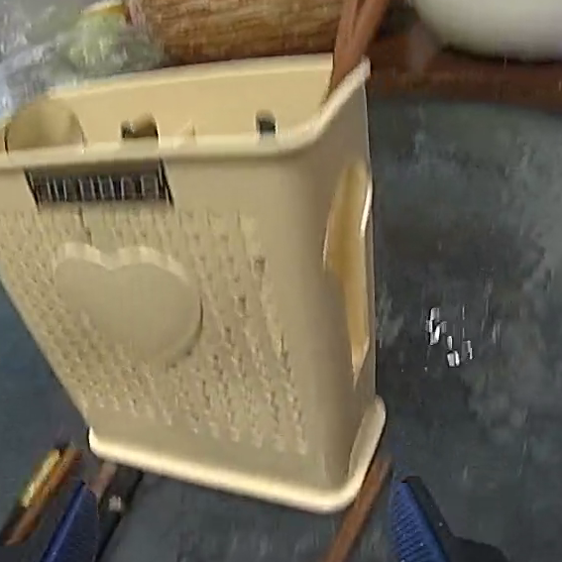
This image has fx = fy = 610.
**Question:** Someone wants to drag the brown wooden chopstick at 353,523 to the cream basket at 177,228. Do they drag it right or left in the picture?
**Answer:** left

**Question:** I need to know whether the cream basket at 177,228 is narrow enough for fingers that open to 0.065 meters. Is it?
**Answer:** no

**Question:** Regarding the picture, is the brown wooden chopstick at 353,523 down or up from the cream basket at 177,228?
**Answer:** down

